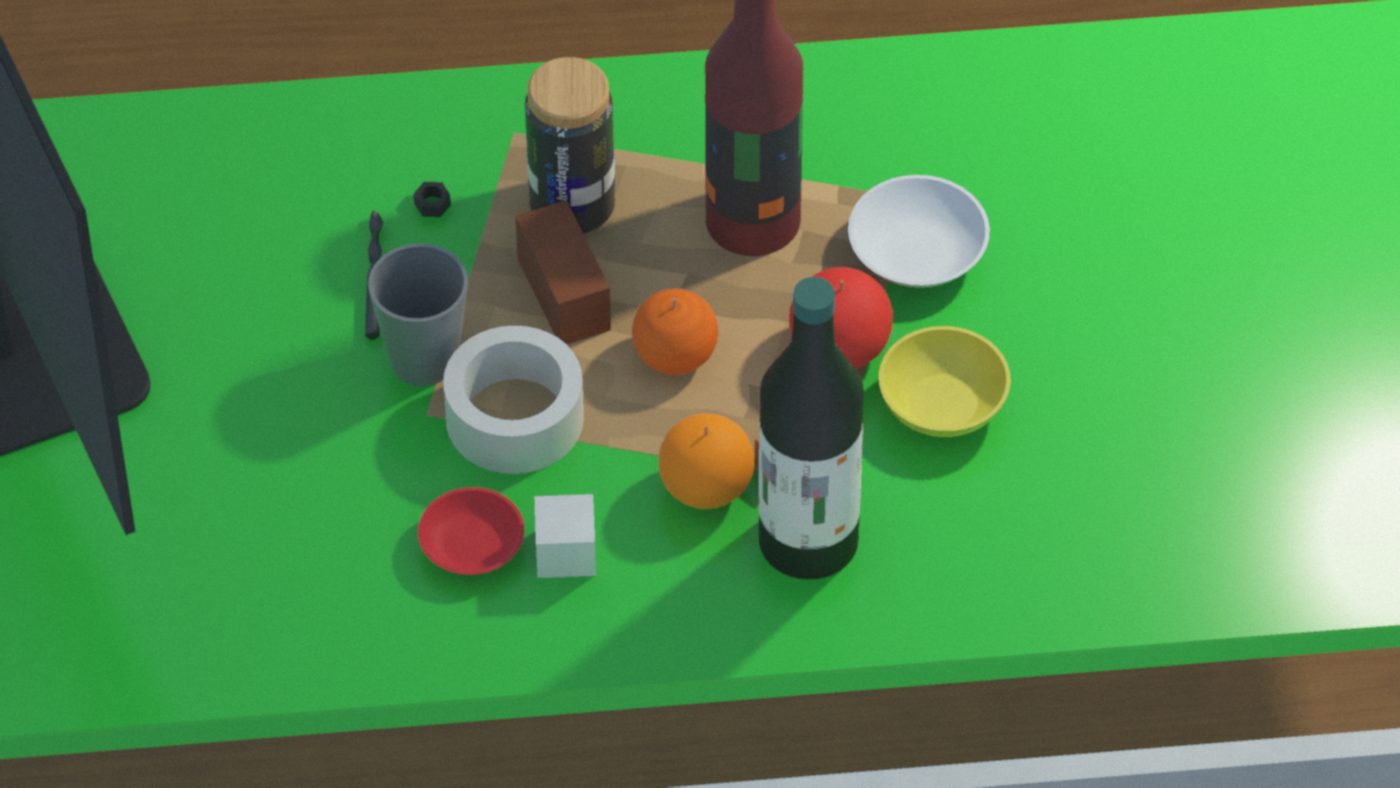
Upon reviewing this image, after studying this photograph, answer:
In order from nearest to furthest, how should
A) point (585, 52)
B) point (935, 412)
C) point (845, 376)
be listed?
point (845, 376)
point (935, 412)
point (585, 52)

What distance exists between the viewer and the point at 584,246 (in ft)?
13.259

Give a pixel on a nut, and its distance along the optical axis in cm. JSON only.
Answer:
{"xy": [432, 191], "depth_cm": 413.7}

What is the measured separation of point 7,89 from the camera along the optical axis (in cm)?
359.6

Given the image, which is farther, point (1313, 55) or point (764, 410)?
point (1313, 55)

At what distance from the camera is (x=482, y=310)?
4.072 metres

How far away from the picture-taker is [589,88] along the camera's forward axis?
401.7 centimetres

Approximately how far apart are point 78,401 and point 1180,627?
83.7 centimetres

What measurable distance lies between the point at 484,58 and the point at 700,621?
142.0 cm

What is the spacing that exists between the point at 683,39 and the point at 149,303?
1245mm

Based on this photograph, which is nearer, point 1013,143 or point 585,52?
point 1013,143

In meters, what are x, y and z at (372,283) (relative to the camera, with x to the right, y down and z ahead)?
(-0.250, -0.084, 3.967)

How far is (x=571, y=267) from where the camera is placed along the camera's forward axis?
13.218 feet

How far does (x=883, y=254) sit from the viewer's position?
4.099m

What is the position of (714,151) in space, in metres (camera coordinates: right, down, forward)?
(0.011, -0.188, 4.024)

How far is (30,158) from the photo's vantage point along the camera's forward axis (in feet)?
11.825

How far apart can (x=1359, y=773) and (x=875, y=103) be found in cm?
82.2

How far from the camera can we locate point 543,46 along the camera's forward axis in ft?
17.099

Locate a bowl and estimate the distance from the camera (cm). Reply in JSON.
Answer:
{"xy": [944, 381], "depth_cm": 402.4}
